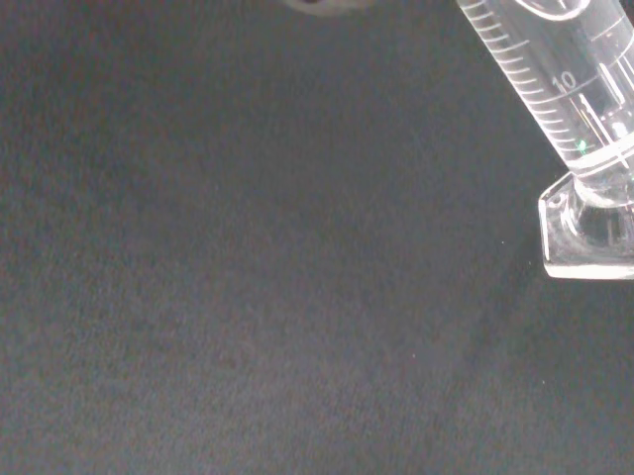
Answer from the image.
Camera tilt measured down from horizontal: 76°
